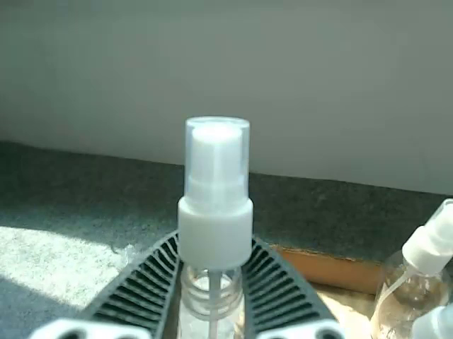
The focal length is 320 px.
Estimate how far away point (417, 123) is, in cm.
32.0
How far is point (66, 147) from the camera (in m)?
0.56
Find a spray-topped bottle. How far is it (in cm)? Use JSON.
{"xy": [216, 206], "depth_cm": 8.4}
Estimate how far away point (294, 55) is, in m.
0.32
